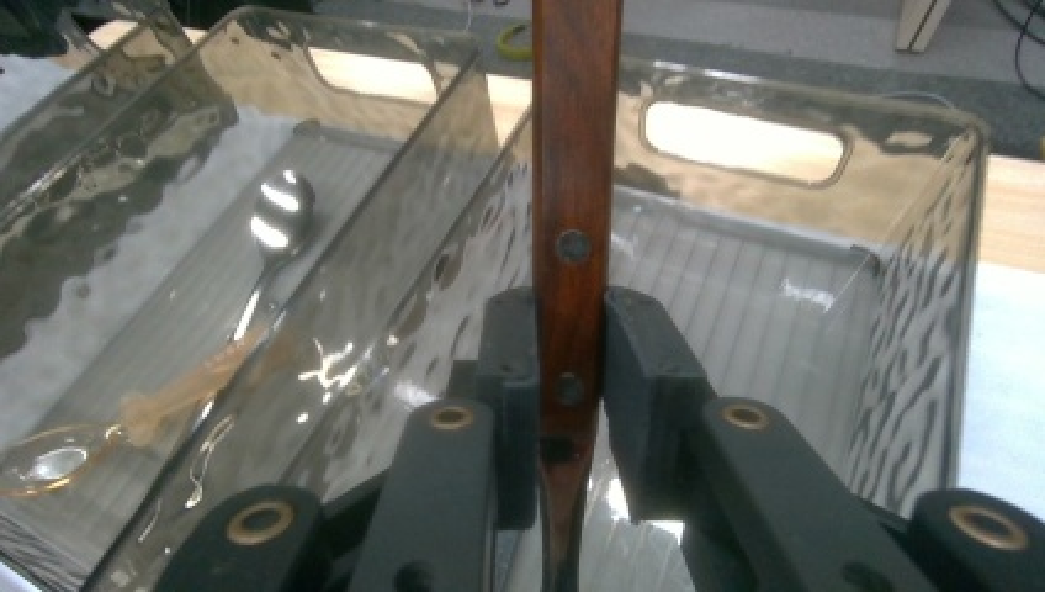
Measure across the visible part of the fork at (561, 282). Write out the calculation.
Actual span ≈ 1.1 cm
Opposite edges: (533, 282), (605, 282)
Span in the image = 605 - 533 = 72 px
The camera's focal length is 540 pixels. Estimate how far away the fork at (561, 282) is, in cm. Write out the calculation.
Distance = focal length * actual span / span in the image = 540 * 1.1 / 72 = 8.2 cm
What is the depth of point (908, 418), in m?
0.16
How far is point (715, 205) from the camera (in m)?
0.27
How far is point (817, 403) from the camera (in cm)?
21.1
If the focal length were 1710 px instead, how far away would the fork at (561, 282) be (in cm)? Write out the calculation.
Distance = focal length * actual span / span in the image = 1710 * 1.1 / 72 = 26.1 cm
